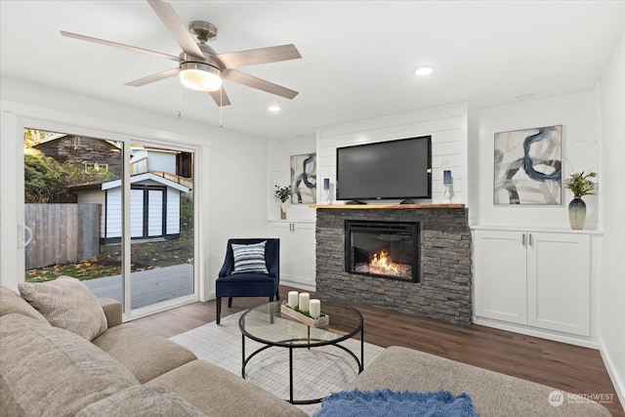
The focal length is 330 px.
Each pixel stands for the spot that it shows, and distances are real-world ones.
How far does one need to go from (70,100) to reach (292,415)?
3.46 metres

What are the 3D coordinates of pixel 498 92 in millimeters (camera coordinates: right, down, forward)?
(1789, -1118, 3137)

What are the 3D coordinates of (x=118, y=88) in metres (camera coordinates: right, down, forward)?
(-1.81, -1.12, 3.04)

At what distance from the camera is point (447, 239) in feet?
11.7

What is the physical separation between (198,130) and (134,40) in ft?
7.09

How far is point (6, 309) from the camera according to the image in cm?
144

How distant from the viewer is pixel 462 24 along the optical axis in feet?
6.49

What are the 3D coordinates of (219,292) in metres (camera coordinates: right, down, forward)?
(-1.00, 0.90, 3.49)

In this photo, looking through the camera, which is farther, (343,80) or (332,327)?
(343,80)

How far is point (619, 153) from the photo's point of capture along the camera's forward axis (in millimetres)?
2219

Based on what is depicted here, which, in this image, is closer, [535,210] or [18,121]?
[18,121]

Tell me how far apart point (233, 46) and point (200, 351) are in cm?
251

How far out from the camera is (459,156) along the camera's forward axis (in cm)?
354

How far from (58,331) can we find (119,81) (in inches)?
96.4

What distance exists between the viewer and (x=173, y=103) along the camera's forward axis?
3.47 m

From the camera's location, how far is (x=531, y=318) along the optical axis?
10.5 ft

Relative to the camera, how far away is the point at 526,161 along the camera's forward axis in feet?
11.2

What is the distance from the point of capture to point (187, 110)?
12.3ft

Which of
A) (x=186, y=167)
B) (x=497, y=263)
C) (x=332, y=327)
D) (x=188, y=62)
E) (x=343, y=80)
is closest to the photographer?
(x=188, y=62)

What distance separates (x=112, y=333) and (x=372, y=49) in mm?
2540

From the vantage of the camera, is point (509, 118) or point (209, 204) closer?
point (509, 118)

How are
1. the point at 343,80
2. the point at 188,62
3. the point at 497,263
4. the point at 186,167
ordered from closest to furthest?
the point at 188,62
the point at 343,80
the point at 497,263
the point at 186,167

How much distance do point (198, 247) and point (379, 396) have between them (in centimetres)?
364
